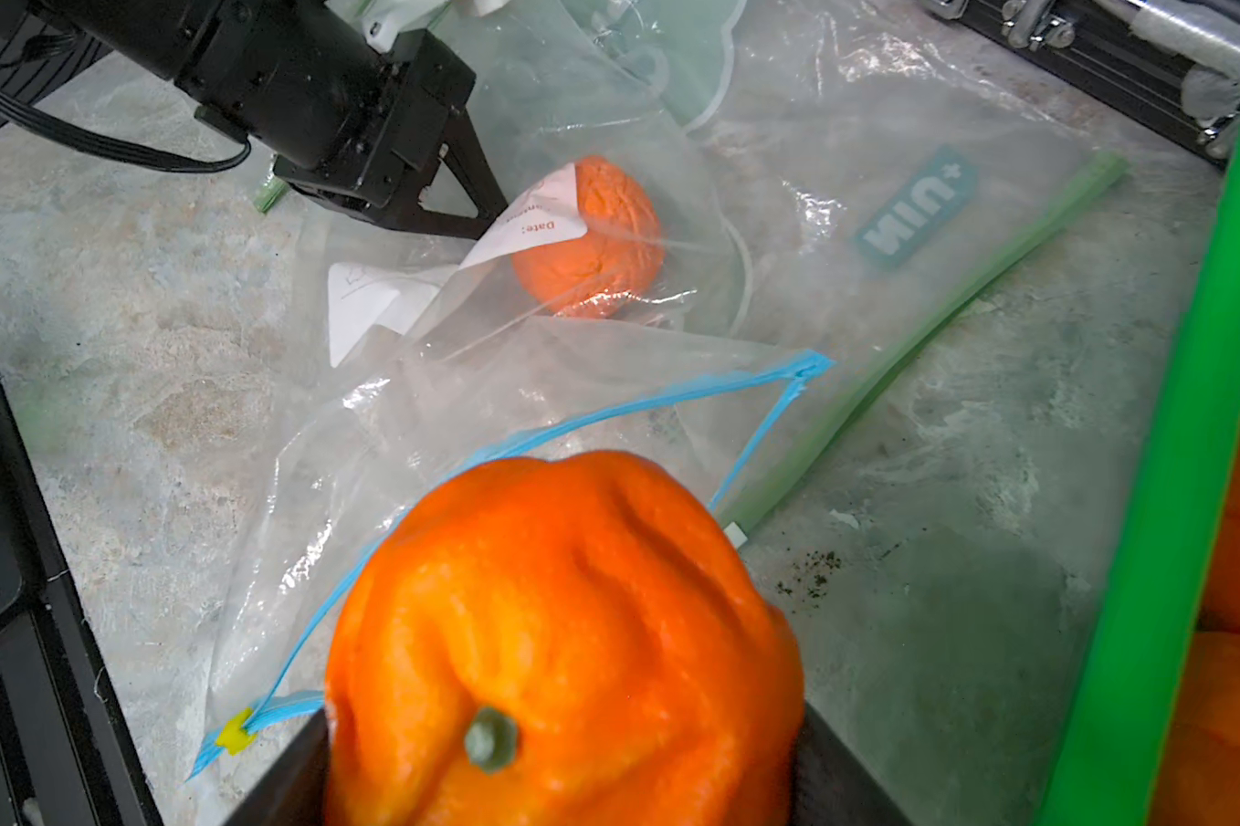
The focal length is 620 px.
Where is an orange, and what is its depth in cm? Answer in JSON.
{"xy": [564, 683], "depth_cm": 7.3}
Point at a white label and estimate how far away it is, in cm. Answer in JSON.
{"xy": [540, 219], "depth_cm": 25.3}
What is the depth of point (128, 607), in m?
0.289
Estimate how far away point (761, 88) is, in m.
0.343
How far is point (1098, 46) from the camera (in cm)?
28.4
